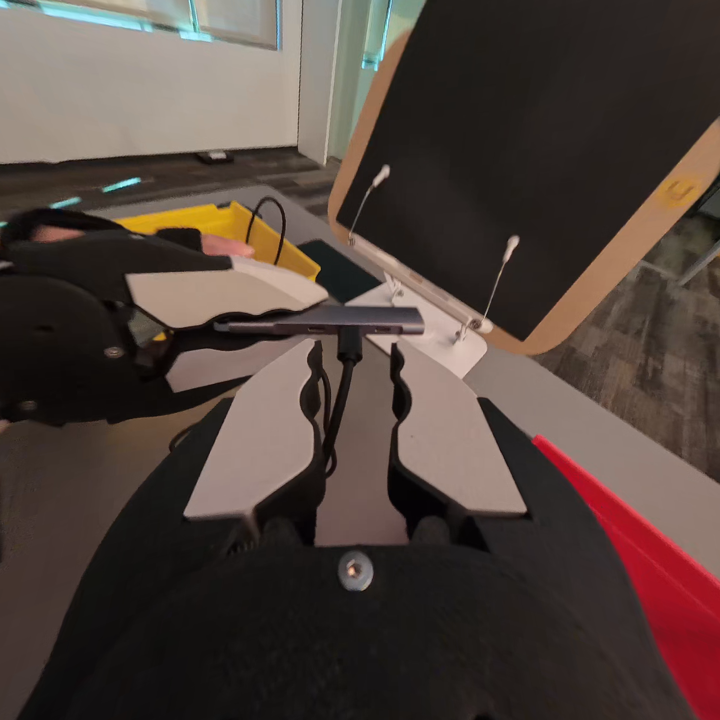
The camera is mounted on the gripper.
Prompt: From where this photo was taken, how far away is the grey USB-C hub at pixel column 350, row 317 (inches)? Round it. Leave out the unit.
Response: 7

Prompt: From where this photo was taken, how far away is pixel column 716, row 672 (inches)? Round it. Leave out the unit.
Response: 9

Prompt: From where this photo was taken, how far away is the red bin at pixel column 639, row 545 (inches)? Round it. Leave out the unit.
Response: 10

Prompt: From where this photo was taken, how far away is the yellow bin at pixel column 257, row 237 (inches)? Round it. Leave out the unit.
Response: 19

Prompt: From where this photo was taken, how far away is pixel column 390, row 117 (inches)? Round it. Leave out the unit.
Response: 14

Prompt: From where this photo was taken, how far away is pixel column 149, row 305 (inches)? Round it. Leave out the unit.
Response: 5

